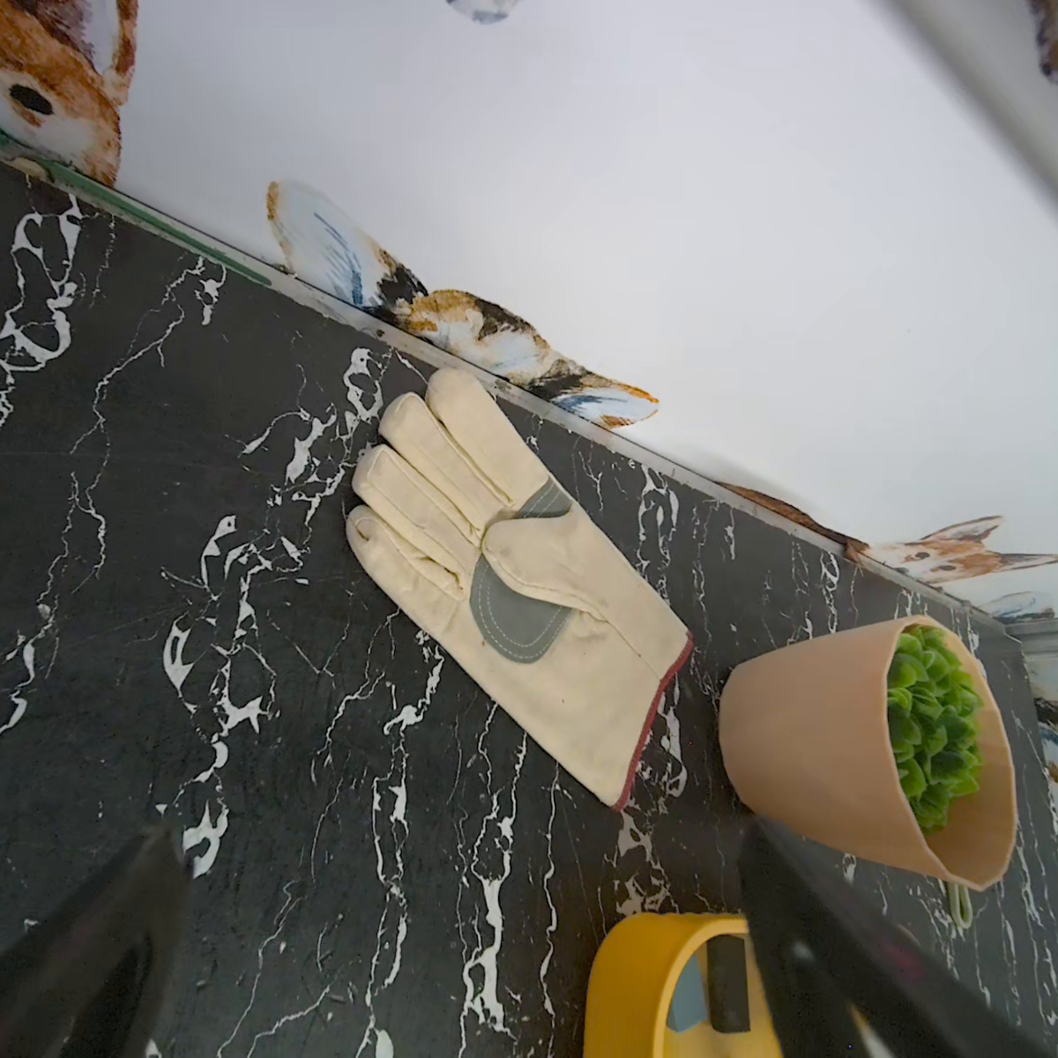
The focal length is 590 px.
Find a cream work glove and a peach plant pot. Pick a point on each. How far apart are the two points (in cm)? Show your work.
Cream work glove: pixel (473, 538), depth ≈ 34.5 cm
Peach plant pot: pixel (801, 725), depth ≈ 35.3 cm
Offset in the image plane ≈ 22.3 cm
Depth offset = 35.3 - 34.5 = 0.8 cm
Distance = √(offset in the image plane² + depth offset²) = √(22.3² + 0.8²) = 22.3 cm
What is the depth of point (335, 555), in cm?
31.3
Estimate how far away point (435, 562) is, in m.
0.33
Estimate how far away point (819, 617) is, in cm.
51.1
